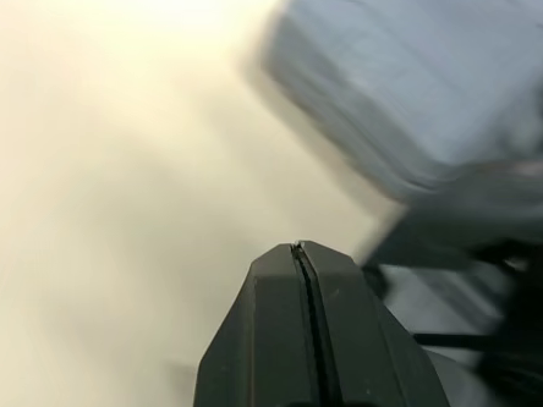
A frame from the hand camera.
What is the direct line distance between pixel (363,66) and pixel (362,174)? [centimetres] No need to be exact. 6 cm
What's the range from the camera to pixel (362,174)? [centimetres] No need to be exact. 24 cm
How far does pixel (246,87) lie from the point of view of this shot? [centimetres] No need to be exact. 24 cm
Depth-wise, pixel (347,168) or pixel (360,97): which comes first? pixel (360,97)
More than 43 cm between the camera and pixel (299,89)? nope
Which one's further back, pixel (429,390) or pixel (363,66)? pixel (363,66)
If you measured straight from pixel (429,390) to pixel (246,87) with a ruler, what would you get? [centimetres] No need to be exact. 20 cm
